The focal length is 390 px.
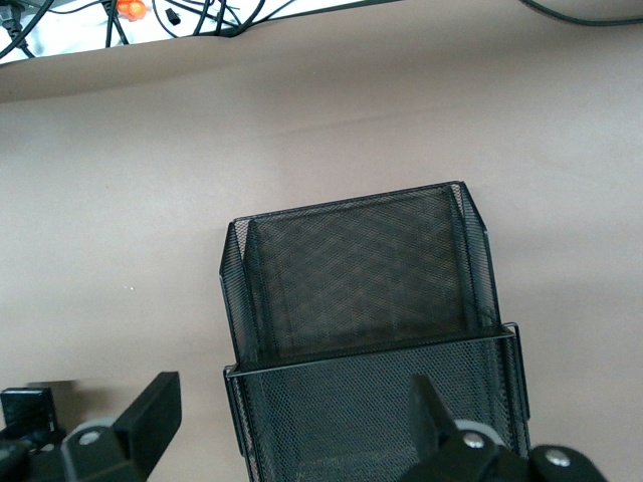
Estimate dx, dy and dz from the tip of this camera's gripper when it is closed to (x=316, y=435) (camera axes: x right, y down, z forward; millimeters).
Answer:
(2, 173, 303)

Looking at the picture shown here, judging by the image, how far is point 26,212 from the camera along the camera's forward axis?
501mm

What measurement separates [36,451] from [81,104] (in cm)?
43.8

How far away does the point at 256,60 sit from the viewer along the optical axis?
463 millimetres

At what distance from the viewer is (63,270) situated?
0.503 metres

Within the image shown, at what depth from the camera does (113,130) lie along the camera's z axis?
0.483 m

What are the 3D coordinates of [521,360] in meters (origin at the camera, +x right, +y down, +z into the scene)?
(0.168, 0.100, 0.327)

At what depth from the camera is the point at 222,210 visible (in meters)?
0.481

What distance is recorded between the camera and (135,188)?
48.7 cm

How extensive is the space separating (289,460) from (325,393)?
9.3 cm

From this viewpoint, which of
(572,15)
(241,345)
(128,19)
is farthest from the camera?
(128,19)

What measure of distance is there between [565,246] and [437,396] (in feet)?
1.332

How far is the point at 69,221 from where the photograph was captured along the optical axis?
49.7 cm

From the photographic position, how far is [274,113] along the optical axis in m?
0.466

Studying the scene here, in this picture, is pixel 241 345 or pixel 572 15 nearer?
pixel 241 345

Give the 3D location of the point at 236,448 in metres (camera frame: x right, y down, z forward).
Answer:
(-0.114, 0.269, 0.504)

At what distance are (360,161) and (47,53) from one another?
1.355ft

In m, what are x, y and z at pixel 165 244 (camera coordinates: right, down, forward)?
(-0.201, 0.002, 0.490)

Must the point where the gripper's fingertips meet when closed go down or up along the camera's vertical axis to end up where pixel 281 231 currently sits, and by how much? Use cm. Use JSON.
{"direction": "up", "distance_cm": 7.3}

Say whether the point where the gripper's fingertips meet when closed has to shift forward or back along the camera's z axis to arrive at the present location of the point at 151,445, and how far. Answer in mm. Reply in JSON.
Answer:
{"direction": "back", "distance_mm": 41}

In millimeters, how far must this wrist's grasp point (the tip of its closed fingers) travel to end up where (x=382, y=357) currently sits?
230

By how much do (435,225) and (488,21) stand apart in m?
0.239

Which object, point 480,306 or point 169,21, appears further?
point 169,21

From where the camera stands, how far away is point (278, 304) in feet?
1.578

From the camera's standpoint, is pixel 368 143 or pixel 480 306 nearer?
pixel 480 306

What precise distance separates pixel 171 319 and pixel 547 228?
0.474m

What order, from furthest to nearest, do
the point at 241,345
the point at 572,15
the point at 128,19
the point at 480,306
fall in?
the point at 128,19, the point at 572,15, the point at 480,306, the point at 241,345
